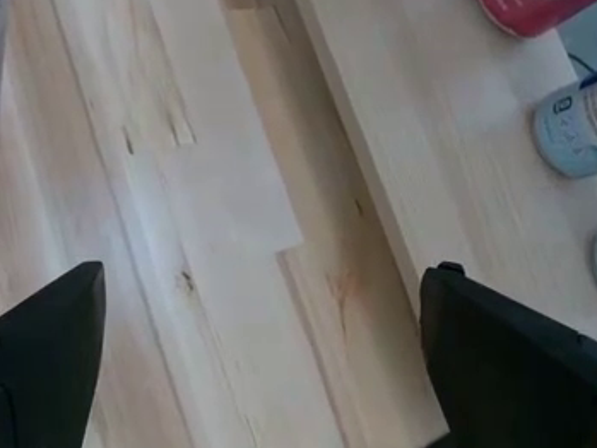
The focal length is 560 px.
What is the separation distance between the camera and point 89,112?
27.0cm

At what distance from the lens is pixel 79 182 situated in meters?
0.26

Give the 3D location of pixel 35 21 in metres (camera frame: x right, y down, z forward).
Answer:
(-0.137, -0.106, 0.267)

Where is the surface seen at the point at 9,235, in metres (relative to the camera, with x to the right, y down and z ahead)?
(-0.132, 0.005, 0.237)

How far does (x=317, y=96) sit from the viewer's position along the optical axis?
1.137 feet

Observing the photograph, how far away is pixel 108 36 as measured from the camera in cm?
28.6

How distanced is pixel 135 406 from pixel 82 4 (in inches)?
8.29

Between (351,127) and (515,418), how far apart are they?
0.23 meters

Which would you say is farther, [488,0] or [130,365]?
[488,0]

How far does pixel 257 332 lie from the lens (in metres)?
0.29

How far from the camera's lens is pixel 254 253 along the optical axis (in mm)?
297

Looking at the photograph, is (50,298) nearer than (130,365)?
Yes

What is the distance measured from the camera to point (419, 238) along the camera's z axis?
0.30m

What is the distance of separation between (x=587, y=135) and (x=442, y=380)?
0.917 ft

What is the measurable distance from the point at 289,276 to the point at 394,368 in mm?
80

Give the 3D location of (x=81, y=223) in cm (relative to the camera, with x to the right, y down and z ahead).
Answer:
(-10.5, 0.0, 25.5)

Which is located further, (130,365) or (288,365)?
(288,365)

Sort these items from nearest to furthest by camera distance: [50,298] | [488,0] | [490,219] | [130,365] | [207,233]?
[50,298] < [130,365] < [207,233] < [490,219] < [488,0]

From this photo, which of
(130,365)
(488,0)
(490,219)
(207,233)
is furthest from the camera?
(488,0)

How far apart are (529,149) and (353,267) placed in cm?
13.3

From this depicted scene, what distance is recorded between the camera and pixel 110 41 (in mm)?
285

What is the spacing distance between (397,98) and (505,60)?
9.8 centimetres

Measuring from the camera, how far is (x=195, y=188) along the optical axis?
290 mm
